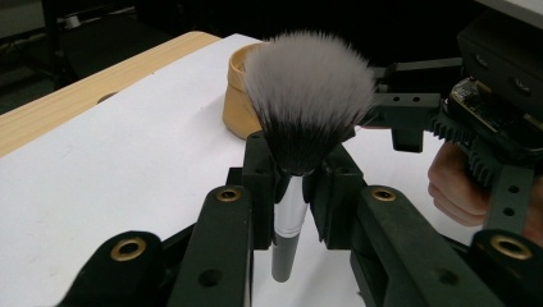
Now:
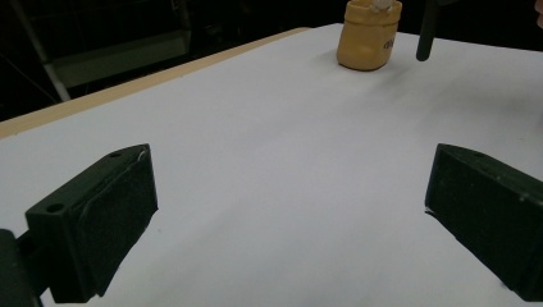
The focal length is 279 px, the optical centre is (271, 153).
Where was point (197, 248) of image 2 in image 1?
out of view
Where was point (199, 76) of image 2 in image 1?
[17, 163]
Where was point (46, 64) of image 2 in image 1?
out of view
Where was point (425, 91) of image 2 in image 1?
hidden
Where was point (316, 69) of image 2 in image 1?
[198, 139]
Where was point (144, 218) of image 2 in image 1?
on the gripper
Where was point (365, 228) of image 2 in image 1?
out of view
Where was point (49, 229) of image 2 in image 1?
on the gripper
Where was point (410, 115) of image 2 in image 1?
[305, 240]
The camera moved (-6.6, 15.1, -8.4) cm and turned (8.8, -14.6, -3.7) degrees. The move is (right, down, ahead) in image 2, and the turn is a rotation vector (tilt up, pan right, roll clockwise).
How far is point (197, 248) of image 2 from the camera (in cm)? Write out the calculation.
Match in image 1: out of view, so can't triangulate
Depth by eye ≈ 17.2 cm
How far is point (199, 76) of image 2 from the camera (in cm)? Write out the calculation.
Match in image 1: (17, 163)
Lens distortion: small
Corrected for the turn = (17, 163) rotated by (-8.8, 14.6, 3.7) degrees = (121, 189)
Disparity in y = 189 - 76 = 113 px
Pixels from centre = 189 - 153 = 36 px
Depth = (focal length * move down - pixels from centre * move ahead) / disparity = (279 * 15.1 - 36 * (-8.4)) / 113 = (4212.9 - (-302.4)) / 113 = 4515.3 / 113 = 40.0 cm
